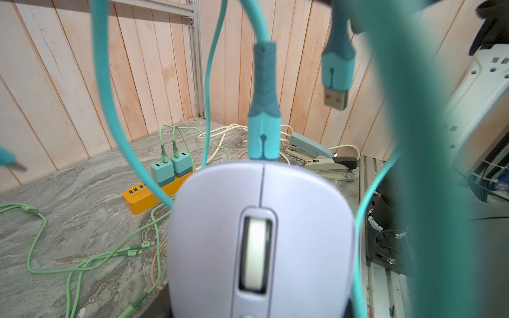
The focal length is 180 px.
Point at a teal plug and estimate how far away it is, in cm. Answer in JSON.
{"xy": [338, 55], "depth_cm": 8.1}
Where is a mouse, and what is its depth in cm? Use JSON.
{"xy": [262, 242], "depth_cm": 5.8}
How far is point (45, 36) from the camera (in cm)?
40.2
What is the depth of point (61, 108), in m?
0.455
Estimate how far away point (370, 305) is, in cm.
6.6
